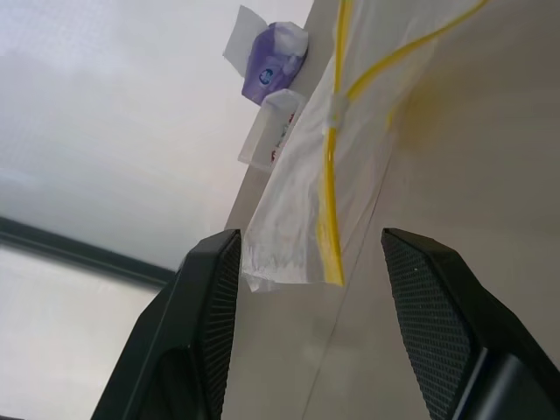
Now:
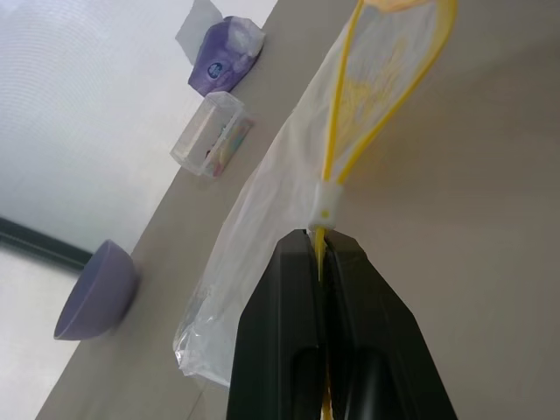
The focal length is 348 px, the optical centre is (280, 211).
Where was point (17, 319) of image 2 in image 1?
[116, 337]
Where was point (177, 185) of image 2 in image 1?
[245, 191]
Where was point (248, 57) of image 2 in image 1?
[296, 57]
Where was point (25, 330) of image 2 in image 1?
hidden
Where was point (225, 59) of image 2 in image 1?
[274, 64]
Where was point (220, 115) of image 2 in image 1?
[279, 116]
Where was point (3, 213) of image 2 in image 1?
[94, 241]
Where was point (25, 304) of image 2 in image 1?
[122, 323]
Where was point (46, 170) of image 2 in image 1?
[125, 198]
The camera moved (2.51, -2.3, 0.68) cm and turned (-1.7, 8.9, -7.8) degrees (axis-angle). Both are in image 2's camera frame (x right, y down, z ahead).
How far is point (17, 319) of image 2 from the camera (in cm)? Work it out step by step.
Same point in image 1: (116, 337)
Lens distortion: too large to triangulate
Estimated depth ≈ 69.7 cm
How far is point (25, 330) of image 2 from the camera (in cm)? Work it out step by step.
Same point in image 1: hidden, so can't triangulate
Estimated depth ≈ 70.4 cm
